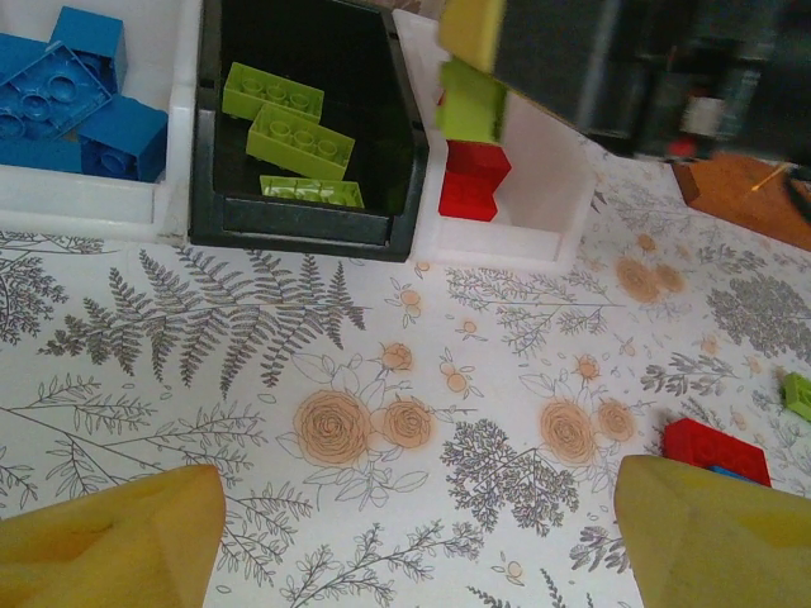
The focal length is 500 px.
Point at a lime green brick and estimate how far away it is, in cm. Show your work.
Position in the image: (472, 110)
Edges: (444, 98), (504, 104)
Span in the image = √((504 − 444)² + (104 − 98)²) = 60 px
Actual span ≈ 2.2 cm
Depth = focal length × actual span ÷ span in the image = 500 × 2.2 ÷ 60 = 18.3 cm
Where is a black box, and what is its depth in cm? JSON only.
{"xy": [336, 47], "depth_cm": 34.3}
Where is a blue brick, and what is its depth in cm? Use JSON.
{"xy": [94, 37], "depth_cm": 28.4}
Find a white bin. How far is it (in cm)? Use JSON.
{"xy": [41, 202], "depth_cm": 22.0}
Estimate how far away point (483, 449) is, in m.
0.277
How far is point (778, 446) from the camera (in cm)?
36.8
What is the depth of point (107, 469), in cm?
20.7
